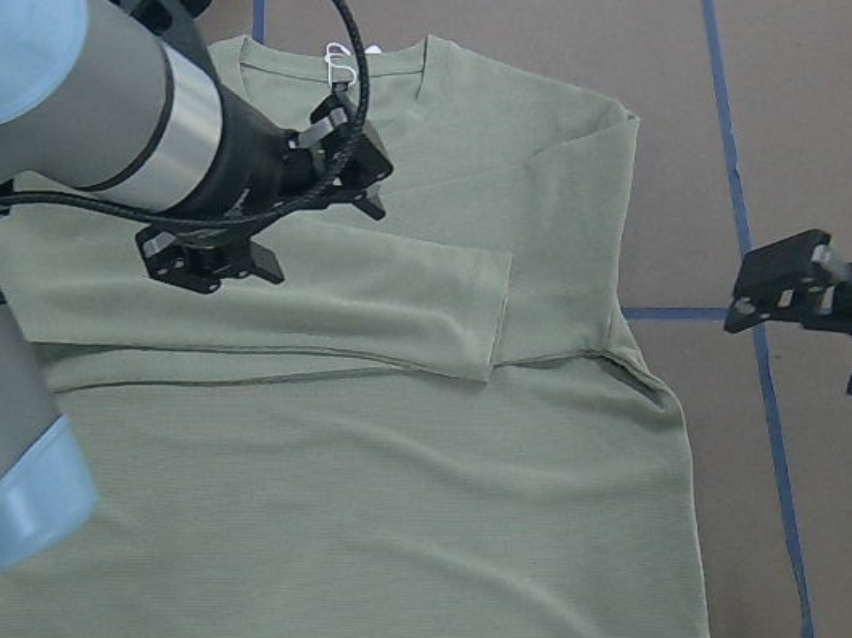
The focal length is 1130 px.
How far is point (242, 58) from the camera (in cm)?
97.7
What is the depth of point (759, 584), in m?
0.822
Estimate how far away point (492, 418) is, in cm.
86.5
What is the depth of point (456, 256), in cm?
90.2
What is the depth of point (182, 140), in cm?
48.9
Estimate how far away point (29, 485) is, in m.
0.477
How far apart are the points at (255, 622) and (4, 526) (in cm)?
35.9
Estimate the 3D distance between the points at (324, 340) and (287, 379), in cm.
4.4
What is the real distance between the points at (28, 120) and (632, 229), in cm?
63.6
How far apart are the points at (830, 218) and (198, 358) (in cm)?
53.5
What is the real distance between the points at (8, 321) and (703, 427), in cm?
58.4
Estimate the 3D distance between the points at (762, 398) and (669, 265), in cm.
13.3
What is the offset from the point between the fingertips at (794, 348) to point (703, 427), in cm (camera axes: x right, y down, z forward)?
0.3, 4.6, 16.3
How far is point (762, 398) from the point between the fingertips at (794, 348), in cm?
18.1
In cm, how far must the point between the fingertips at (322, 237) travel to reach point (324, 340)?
20.2
